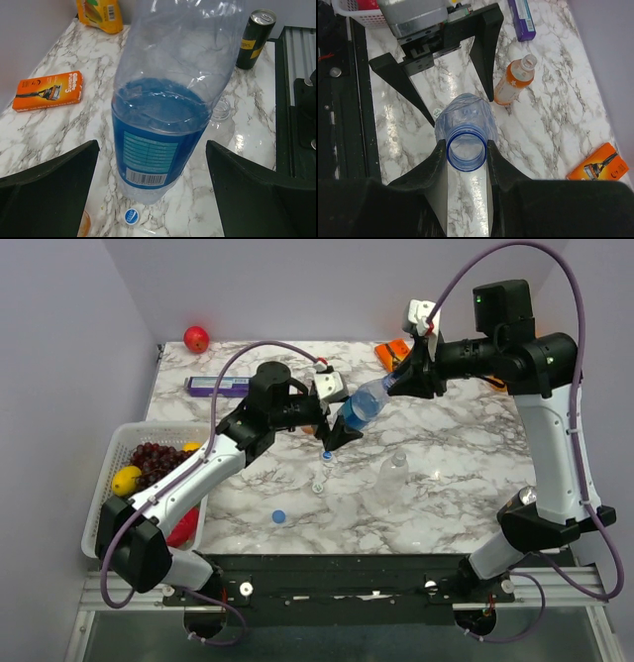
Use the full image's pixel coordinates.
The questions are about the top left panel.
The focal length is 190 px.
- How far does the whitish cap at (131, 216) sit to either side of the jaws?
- It comes to 4.7 cm to the left.
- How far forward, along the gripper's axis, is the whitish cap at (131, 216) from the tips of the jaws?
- Close to 1.4 cm.
